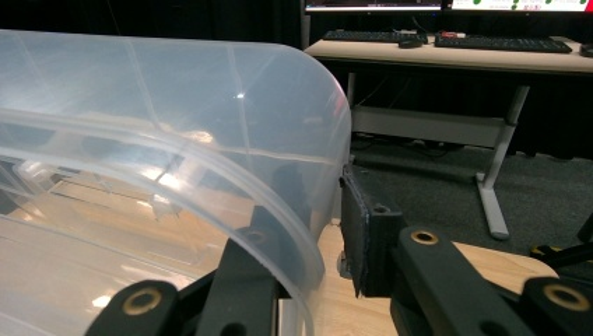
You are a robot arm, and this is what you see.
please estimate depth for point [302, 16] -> 159.5 centimeters.
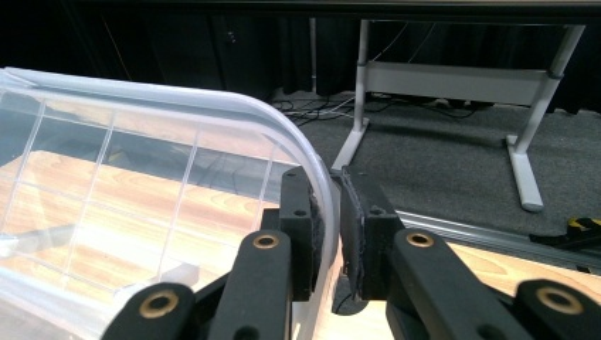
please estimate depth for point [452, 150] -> 149.9 centimeters.
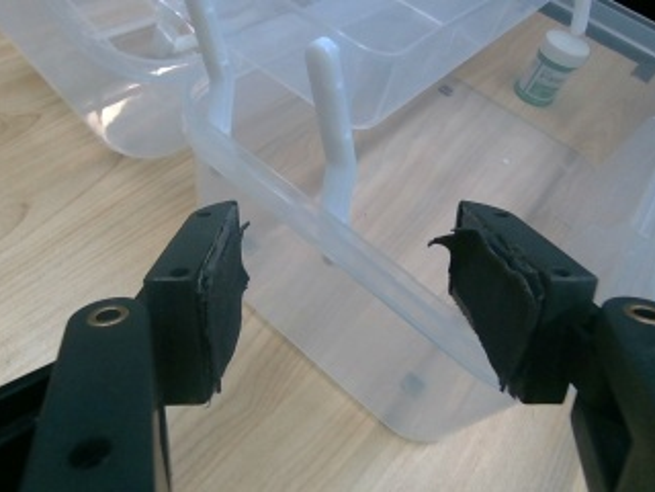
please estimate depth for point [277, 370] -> 22.3 centimeters.
